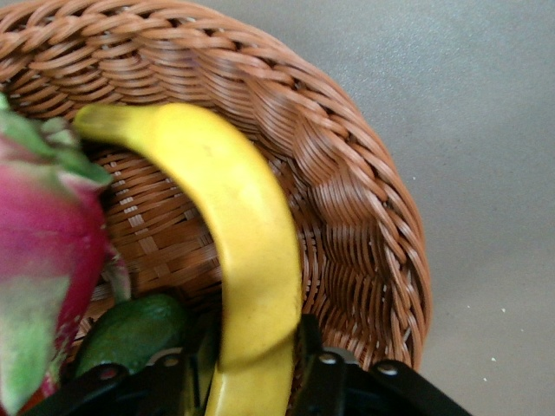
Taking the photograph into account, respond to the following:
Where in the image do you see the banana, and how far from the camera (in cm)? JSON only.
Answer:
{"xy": [246, 250], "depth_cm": 13.7}

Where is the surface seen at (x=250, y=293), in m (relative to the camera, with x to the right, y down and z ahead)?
(-0.012, 0.034, 0.136)

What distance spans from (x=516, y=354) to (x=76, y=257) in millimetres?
239

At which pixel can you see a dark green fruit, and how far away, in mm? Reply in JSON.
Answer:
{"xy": [134, 334], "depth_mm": 139}

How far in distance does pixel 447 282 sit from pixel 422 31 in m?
0.140

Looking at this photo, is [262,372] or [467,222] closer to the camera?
[262,372]

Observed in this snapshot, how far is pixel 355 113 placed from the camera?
11.7 cm

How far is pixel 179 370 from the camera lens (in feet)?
0.362

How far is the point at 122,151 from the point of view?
0.168 meters

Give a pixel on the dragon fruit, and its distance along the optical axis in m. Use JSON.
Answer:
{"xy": [44, 242], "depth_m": 0.109}

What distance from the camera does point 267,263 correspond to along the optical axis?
0.136 metres

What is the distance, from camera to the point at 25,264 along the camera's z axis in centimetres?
10.4

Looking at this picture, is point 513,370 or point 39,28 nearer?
point 39,28

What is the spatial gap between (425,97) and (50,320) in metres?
0.194

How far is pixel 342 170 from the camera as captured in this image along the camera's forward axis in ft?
0.420

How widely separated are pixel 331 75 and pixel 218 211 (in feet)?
0.328

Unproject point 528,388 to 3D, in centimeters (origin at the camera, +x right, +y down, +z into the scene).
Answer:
(15.0, 10.9, 20.1)

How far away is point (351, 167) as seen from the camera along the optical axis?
0.119 metres

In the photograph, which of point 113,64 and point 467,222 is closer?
point 113,64

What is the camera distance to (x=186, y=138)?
0.137 meters
